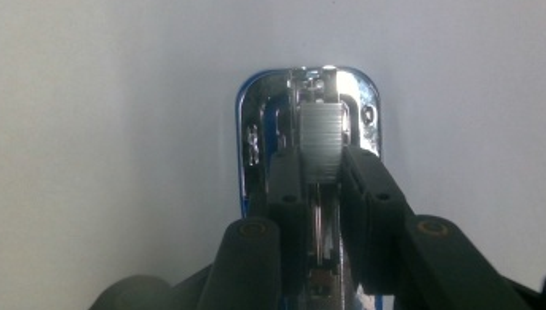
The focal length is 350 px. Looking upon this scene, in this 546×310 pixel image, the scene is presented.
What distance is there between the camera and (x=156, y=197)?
14.8cm

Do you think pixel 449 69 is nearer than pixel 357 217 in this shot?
No

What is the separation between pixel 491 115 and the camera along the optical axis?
0.466 ft

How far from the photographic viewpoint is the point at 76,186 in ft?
0.488

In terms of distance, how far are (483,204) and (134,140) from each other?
151 mm

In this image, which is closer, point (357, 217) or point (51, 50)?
point (357, 217)

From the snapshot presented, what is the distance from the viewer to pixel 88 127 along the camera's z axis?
0.486 feet

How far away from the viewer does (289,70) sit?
5.11 inches

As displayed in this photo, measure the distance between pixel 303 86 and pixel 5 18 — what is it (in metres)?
0.129

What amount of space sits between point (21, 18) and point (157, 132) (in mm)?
74

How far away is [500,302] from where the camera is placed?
4.8cm

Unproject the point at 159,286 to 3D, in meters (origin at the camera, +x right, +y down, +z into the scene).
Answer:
(-0.020, 0.023, 0.062)

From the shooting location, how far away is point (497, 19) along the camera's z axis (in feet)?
0.463

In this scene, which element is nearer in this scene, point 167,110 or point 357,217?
point 357,217

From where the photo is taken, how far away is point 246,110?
130 mm

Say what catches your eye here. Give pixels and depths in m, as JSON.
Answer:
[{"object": "stapler", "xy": [253, 132], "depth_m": 0.130}, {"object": "grey staple strip", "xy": [322, 142], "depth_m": 0.095}]

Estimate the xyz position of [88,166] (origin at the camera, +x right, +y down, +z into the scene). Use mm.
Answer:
(-78, 5, 148)

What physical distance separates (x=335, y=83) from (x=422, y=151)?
0.166 feet
